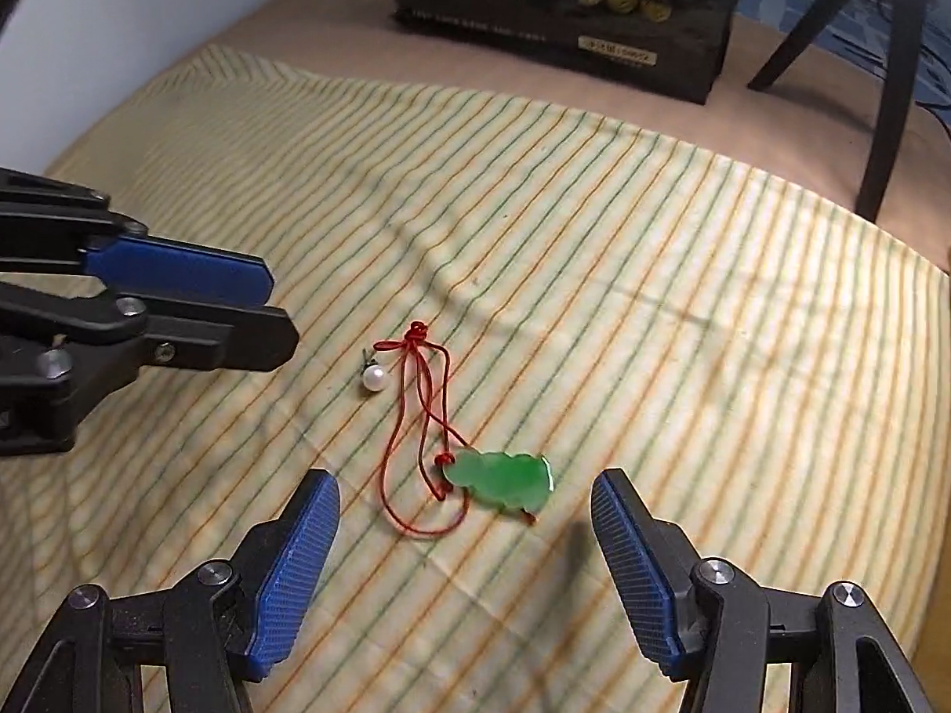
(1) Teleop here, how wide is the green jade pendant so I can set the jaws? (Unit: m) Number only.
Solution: 0.015
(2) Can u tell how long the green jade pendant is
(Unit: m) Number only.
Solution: 0.032
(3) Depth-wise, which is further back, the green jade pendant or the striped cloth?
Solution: striped cloth
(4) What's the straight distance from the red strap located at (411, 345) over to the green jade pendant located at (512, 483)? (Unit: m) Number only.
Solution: 0.058
